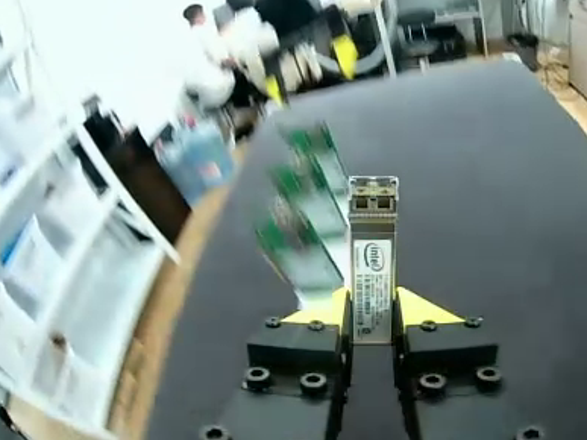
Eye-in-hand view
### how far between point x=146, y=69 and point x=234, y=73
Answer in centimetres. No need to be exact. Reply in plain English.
The real-world distance between point x=146, y=69 and point x=234, y=73 is approximately 78 cm.

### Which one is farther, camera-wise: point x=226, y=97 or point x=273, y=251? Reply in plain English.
As for point x=226, y=97 and point x=273, y=251, the farther away is point x=226, y=97.

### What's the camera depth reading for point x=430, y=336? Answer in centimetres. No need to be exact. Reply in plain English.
Judging by eye, point x=430, y=336 is 8 cm from the camera.

